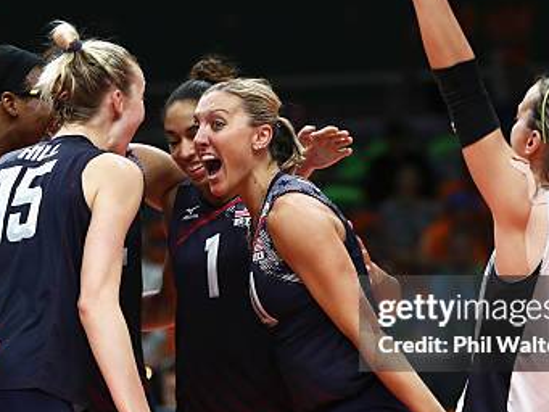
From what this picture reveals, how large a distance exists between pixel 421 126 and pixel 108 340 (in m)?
20.4

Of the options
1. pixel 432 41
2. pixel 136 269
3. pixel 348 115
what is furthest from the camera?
pixel 348 115

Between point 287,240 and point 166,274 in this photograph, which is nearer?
point 287,240

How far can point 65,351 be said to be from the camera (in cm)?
833

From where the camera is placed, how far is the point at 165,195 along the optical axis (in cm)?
1078

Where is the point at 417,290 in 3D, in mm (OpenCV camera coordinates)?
(707, 417, 15633)

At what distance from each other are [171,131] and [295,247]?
1671 mm

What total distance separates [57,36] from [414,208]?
15.6 metres

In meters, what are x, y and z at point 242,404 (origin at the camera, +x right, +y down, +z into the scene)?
(-0.10, 0.63, 9.97)

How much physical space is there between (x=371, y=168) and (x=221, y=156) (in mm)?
16796

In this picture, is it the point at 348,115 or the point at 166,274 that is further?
the point at 348,115

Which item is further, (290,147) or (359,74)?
(359,74)

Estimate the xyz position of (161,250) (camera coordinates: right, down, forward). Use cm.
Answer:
(-82, 32, 2301)

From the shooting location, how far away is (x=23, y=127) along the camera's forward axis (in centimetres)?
981

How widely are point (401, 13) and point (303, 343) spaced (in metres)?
23.0

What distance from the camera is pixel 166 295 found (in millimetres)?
10882

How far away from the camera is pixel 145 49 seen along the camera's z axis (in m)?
32.3

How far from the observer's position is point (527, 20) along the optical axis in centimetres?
2834

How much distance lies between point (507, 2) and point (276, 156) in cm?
1918

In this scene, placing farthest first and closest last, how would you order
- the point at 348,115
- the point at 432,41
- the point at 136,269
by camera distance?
the point at 348,115
the point at 136,269
the point at 432,41

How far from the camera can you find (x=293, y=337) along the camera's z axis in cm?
943

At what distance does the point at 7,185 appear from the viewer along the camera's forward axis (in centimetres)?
855

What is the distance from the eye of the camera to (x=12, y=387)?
8217mm
